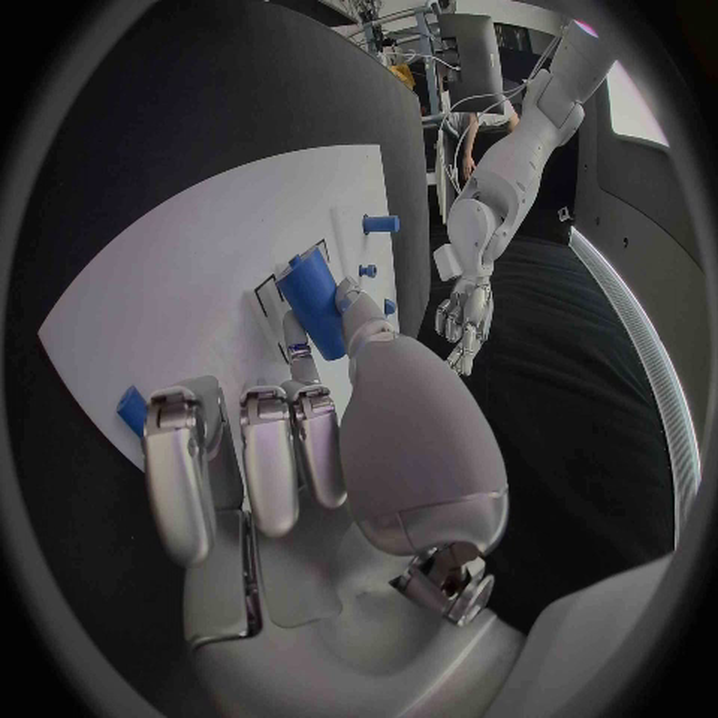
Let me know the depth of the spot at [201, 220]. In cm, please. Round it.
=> 9 cm from the camera.
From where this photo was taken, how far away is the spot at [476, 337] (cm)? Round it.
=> It's 34 cm away.
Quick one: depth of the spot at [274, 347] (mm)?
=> It's about 155 mm away.
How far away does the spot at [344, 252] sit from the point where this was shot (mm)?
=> Approximately 211 mm.
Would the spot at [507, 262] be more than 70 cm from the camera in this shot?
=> Yes.
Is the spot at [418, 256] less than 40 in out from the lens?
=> Yes.
